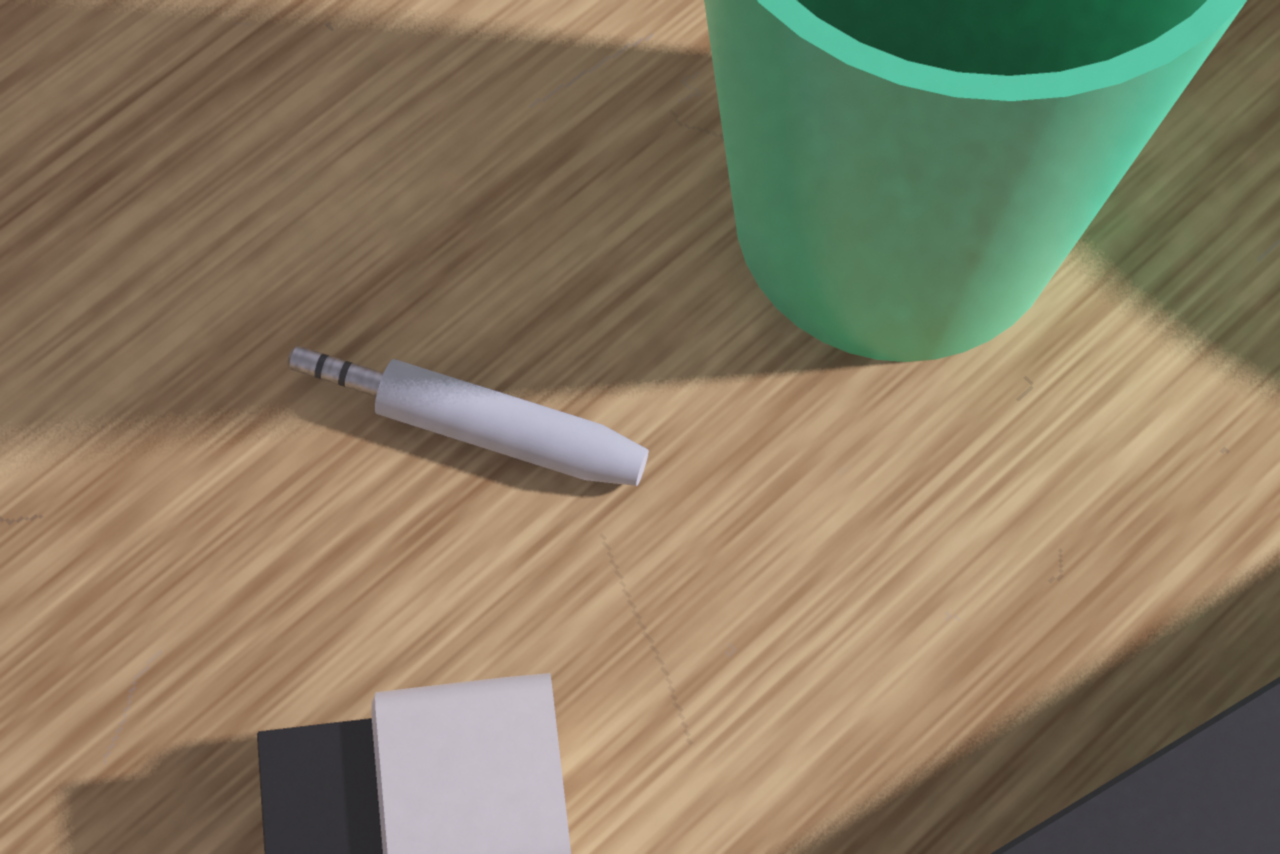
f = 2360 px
Depth-wise, of the spot at pixel (1045, 93) and the plug near (485, 418), the nearer is the spot at pixel (1045, 93).
The distance between the lens and the spot at pixel (308, 229) is 13.3 inches.
Seen from the camera, the spot at pixel (925, 137) lies at a depth of 10.1 inches.
The additional distance from the camera to the spot at pixel (1001, 551), beyond the spot at pixel (1094, 153), is 2.1 inches.
Of the spot at pixel (1121, 175) and the spot at pixel (583, 221), the lower depth value goes to the spot at pixel (1121, 175).
